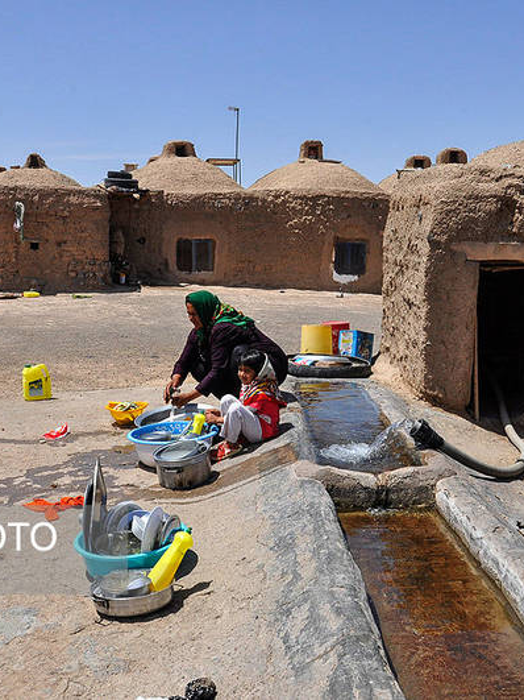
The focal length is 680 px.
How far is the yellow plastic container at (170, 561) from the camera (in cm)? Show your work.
Edges: (191, 532), (152, 591)
True span: about 37.6 cm
Span in pixels = sqrt((191 - 152)^2 + (591 - 532)^2) = 71 px
Distance = focal length * true span / span in pixels = 680 * 37.6 / 71 = 360.1 cm
